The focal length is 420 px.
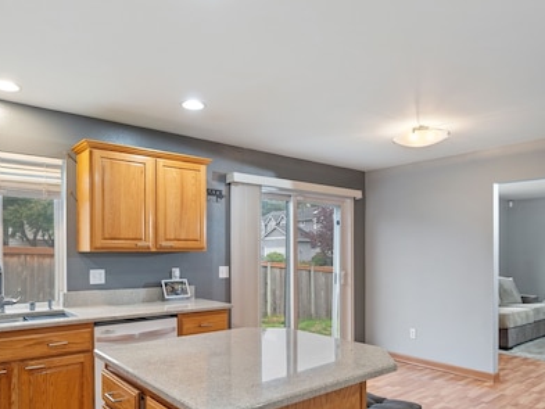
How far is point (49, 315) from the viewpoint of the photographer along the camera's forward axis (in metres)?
2.87

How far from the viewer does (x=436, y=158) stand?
4885 mm

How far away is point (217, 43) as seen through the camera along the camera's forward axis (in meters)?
2.24

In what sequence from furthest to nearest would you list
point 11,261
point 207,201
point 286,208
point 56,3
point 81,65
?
point 286,208 → point 207,201 → point 11,261 → point 81,65 → point 56,3

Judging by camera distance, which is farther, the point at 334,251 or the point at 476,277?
the point at 334,251

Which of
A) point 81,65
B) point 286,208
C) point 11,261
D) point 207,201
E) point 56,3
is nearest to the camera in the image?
point 56,3

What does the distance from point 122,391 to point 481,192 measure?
410 cm

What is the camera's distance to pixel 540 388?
4030 mm

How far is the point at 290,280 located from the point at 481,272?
6.62 feet

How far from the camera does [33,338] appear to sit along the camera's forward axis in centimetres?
248

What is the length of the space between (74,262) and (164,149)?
1248 mm

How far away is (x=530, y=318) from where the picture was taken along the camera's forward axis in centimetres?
599

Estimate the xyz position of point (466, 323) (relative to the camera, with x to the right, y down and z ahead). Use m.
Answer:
(2.08, 1.29, 4.45)

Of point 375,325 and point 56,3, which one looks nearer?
point 56,3

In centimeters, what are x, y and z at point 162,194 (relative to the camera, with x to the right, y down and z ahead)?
(-89, -7, 342)

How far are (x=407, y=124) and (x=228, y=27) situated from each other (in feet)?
6.50

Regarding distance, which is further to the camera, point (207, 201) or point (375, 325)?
point (375, 325)

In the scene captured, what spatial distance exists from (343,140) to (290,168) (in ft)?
2.80

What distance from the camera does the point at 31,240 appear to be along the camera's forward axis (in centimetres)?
315

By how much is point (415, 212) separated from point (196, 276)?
273 cm

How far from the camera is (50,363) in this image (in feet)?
8.27

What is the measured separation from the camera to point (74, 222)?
322cm

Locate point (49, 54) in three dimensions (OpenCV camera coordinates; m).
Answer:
(-1.21, -0.80, 2.35)
